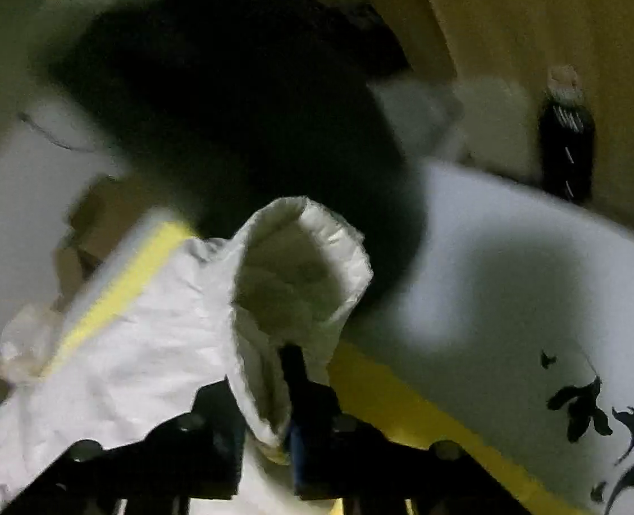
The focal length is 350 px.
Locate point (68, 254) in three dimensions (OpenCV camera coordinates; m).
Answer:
(-0.908, -0.021, 1.051)

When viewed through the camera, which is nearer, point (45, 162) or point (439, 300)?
point (439, 300)

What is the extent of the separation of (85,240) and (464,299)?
1.214 meters

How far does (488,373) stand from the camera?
0.173 meters

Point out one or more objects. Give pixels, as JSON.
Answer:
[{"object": "jacket", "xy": [133, 347]}]

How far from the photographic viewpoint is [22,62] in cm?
95.7

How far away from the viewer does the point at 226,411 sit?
0.086 metres

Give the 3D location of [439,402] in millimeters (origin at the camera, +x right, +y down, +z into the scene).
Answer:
(72, 80, 176)

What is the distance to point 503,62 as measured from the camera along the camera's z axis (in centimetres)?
78.4

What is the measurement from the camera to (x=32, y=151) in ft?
3.829

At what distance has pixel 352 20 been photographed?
135.2 centimetres

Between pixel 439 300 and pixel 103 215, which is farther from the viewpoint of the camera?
pixel 103 215

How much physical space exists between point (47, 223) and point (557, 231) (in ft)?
6.147

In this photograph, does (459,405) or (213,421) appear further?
(459,405)

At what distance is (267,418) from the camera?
88 mm

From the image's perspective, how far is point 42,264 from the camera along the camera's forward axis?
4.536 ft

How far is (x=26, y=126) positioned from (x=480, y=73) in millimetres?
1860

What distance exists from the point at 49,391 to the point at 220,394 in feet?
1.086
